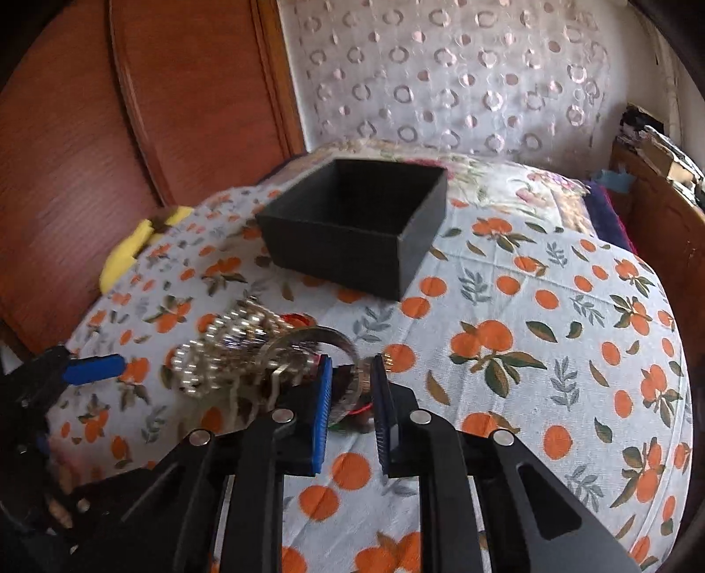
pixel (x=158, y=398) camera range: 0.160 m.
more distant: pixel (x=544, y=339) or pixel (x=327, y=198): Pixel (x=327, y=198).
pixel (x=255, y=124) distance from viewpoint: 0.989 m.
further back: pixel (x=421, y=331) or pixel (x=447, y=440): Pixel (x=421, y=331).
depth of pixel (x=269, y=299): 0.216 m.
